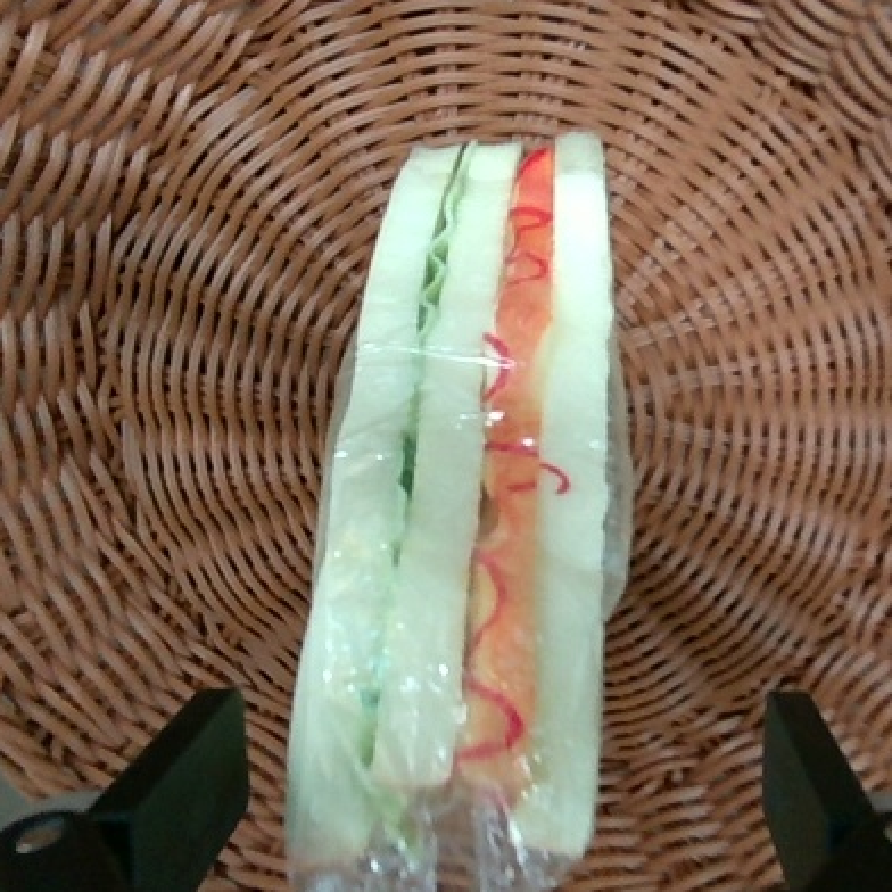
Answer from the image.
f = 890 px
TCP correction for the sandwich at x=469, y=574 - left 0.6 cm, up 3.0 cm
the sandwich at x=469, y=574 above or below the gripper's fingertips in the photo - above
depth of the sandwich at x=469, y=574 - 14.6 cm
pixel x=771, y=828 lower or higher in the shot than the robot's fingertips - lower
